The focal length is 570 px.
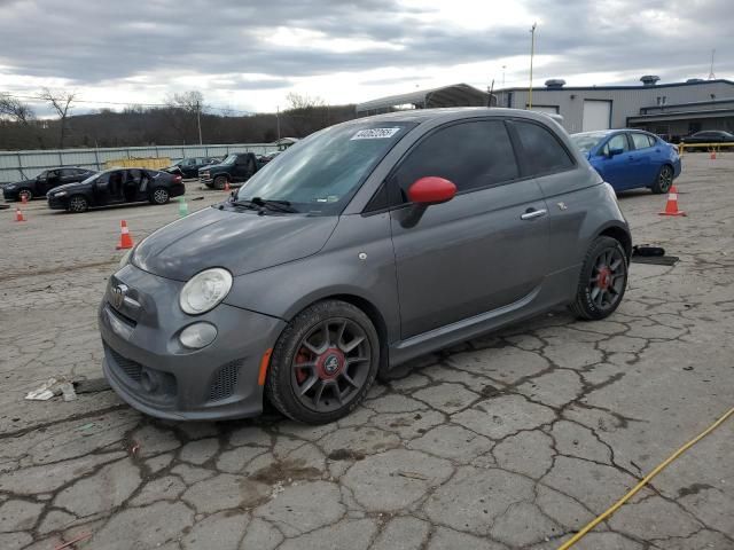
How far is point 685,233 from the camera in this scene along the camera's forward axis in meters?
8.49

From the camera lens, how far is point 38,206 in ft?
70.1

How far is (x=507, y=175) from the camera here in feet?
12.9

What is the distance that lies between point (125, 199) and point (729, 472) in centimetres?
1891

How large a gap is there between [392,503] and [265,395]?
0.94 metres

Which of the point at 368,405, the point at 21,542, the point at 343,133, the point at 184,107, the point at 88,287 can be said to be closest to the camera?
the point at 21,542

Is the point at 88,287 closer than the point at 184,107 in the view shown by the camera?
Yes

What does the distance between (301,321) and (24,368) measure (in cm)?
263

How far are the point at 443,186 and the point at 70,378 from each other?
2.91 metres

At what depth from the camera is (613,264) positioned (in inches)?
183

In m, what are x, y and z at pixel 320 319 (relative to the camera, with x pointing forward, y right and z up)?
(2.98, -0.25, -0.23)

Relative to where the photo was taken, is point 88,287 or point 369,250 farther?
point 88,287

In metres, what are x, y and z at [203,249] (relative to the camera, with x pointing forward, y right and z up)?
(3.05, -0.88, 0.14)

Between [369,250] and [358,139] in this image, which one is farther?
[358,139]

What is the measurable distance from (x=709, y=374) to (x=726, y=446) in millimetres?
921

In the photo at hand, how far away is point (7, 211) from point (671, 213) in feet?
67.5

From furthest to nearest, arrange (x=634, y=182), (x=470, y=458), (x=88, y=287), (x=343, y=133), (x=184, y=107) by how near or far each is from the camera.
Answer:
(x=184, y=107) > (x=634, y=182) > (x=88, y=287) > (x=343, y=133) > (x=470, y=458)

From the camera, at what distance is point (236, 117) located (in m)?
76.7

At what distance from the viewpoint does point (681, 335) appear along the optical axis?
170 inches

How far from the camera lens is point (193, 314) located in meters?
2.80

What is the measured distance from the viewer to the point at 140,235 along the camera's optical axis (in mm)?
11547

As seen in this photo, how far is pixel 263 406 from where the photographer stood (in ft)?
10.1

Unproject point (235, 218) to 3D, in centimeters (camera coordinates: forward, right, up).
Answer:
(344, -80, 35)
